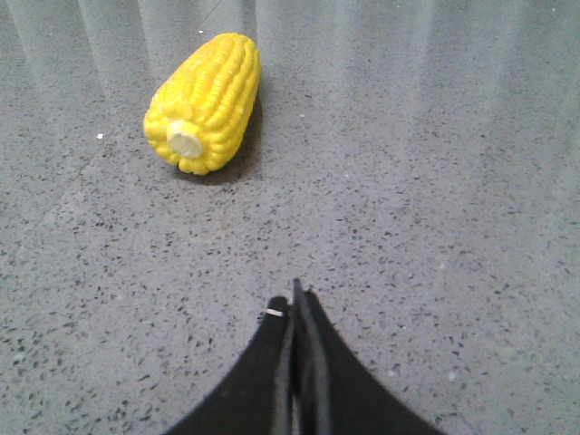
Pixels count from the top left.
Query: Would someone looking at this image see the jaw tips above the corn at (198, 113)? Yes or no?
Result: No.
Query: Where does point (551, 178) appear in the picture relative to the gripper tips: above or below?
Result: Point (551, 178) appears above the gripper tips in the picture.
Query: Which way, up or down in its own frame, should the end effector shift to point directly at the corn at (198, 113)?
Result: It's up in the gripper's frame.
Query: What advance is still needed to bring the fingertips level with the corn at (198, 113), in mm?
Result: Something like 124 mm.
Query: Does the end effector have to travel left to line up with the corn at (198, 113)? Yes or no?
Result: Yes.
